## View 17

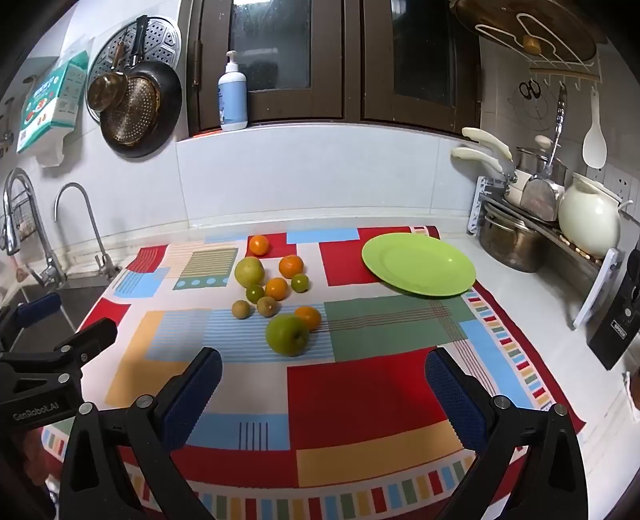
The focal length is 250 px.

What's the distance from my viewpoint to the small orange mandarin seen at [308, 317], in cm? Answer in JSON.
{"answer_cm": 30}
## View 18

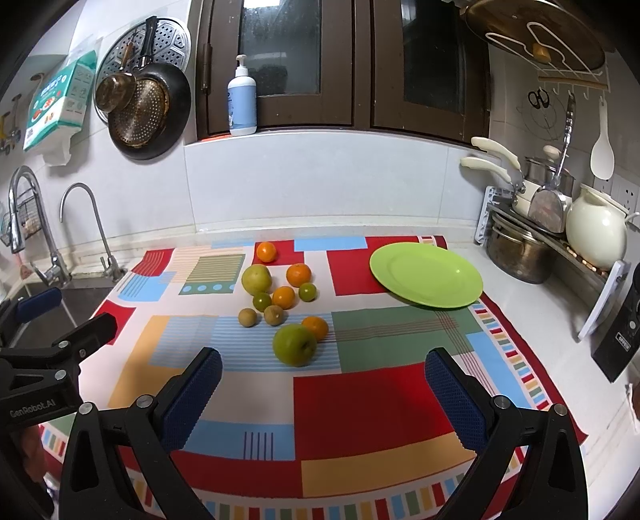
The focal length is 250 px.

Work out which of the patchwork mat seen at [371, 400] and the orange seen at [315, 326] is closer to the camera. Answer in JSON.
{"answer": "patchwork mat"}
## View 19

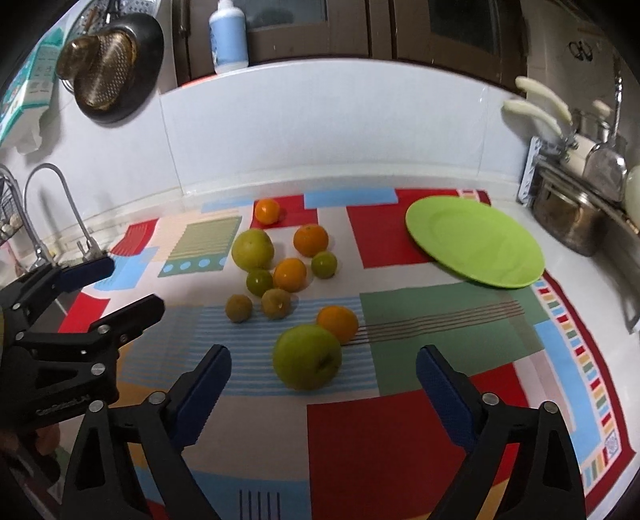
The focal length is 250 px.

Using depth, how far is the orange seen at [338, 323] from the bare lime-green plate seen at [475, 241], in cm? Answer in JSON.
{"answer_cm": 25}
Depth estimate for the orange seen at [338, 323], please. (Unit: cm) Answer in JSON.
{"answer_cm": 19}
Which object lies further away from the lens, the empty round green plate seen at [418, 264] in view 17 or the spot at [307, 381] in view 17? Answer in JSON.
{"answer": "empty round green plate seen at [418, 264] in view 17"}
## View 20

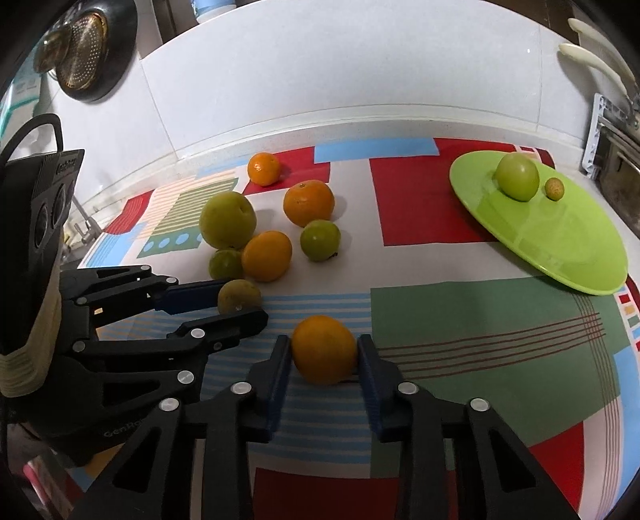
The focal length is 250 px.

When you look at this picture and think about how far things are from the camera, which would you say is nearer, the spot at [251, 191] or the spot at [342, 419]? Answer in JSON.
{"answer": "spot at [342, 419]"}
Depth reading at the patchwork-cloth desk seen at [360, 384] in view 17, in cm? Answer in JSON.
{"answer_cm": 25}
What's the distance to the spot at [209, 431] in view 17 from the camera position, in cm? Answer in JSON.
{"answer_cm": 19}
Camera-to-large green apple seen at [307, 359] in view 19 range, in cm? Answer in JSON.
{"answer_cm": 15}
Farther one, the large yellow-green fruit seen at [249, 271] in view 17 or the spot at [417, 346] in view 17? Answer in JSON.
{"answer": "large yellow-green fruit seen at [249, 271] in view 17"}
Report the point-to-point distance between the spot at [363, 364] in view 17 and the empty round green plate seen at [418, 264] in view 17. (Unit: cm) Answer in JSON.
{"answer_cm": 25}
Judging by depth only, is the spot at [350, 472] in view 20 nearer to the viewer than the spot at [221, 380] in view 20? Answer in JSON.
{"answer": true}
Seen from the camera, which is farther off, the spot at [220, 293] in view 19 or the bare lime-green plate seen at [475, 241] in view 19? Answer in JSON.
{"answer": "bare lime-green plate seen at [475, 241] in view 19"}
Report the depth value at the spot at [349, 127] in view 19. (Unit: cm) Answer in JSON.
{"answer_cm": 35}
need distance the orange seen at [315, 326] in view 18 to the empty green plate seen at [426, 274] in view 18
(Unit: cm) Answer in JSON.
{"answer_cm": 26}
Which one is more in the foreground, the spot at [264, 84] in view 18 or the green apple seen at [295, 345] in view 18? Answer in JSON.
{"answer": "green apple seen at [295, 345] in view 18"}
